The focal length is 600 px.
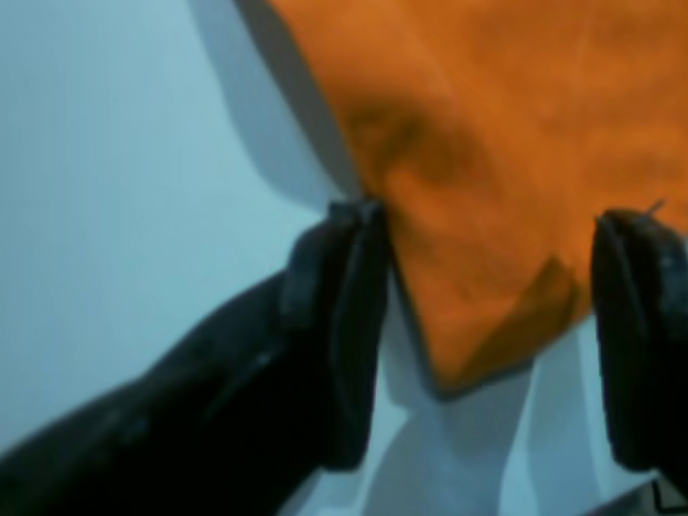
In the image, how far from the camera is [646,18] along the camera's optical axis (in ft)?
0.42

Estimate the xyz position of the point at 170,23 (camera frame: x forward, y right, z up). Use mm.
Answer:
(122, -30, 42)

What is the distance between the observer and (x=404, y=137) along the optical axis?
0.378ft

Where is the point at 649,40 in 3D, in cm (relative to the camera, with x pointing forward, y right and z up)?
(12.7, 6.9, 5.0)

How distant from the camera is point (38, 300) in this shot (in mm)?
126

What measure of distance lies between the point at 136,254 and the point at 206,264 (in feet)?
0.04

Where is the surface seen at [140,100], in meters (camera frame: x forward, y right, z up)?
(0.123, -0.035, 0.028)

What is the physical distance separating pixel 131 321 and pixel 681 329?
0.10 m

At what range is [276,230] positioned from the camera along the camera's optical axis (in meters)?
0.13

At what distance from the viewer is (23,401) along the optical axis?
0.13 meters

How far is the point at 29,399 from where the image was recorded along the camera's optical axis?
0.13 metres

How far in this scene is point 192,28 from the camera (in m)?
0.12

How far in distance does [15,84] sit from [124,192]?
24 millimetres

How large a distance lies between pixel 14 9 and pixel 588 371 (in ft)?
0.43

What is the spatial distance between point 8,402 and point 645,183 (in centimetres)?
13.7

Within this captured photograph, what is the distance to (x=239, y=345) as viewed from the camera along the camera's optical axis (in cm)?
8.1

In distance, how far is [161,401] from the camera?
0.233 feet

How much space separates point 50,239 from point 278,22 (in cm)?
5.8
